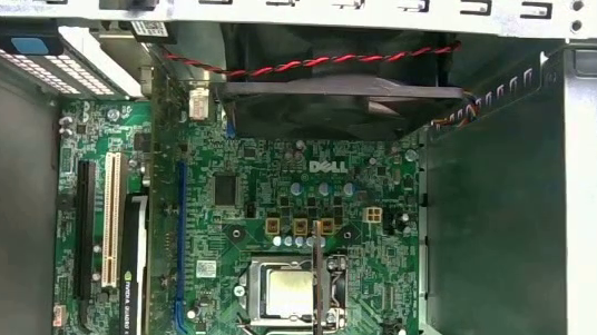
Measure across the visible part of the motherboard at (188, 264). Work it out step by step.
True span ≈ 24.2 cm
Opposite edges: (56, 266), (417, 263)
Apparent span = sqrt((417 - 56)^2 + (266 - 263)^2) = 361 px
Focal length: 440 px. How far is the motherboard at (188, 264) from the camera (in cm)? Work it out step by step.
Distance = focal length * true span / apparent span = 440 * 24.2 / 361 = 29.5 cm
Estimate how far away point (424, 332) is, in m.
0.311
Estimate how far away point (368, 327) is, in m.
0.300
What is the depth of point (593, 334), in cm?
16.2
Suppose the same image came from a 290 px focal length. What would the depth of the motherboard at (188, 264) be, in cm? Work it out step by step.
Distance = focal length * true span / apparent span = 290 * 24.2 / 361 = 19.4 cm
